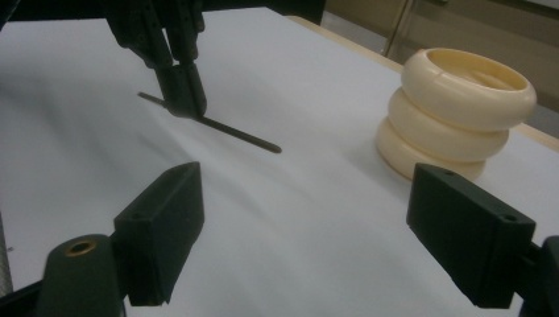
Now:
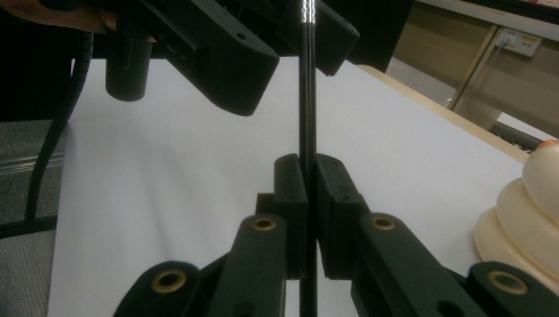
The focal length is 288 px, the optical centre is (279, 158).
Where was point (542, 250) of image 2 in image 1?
[413, 133]
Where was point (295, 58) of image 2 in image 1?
[229, 12]
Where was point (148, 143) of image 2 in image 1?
[80, 97]
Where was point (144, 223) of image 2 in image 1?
[87, 162]
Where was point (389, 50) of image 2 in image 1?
[321, 3]
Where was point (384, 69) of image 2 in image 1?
[318, 21]
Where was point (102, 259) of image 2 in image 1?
[50, 192]
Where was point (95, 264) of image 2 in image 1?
[45, 197]
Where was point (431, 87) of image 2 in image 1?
[366, 38]
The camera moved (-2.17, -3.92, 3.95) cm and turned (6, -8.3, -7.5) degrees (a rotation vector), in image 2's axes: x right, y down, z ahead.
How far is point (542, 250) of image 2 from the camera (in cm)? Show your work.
In image 1: (413, 133)
Lens distortion: small
Without the rotation = (413, 133) rotated by (-6, 8.3, 7.5) degrees = (468, 184)
Shift in x = 468 - 542 = -74 px
Pixels from centre = 468 - 279 = 189 px
Depth = (focal length · move right - pixels from centre · move ahead) / shift = (288 · (-2.17) - 189 · 3.95) / (-74) = (-624.96 - 746.55) / (-74) = -1371.51 / (-74) = 18.5 cm
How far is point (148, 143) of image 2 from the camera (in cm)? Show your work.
In image 1: (80, 97)
Lens distortion: small
Without the rotation = (80, 97) rotated by (-6, 8.3, 7.5) degrees = (146, 111)
Shift in y = 111 - 143 = -32 px
Pixels from centre = 111 - 158 = -47 px
Depth = (focal length · move down - pixels from centre · move ahead) / shift = (288 · (-3.92) - (-47) · 3.95) / (-32) = (-1128.96 - (-185.65)) / (-32) = -943.31 / (-32) = 29.5 cm
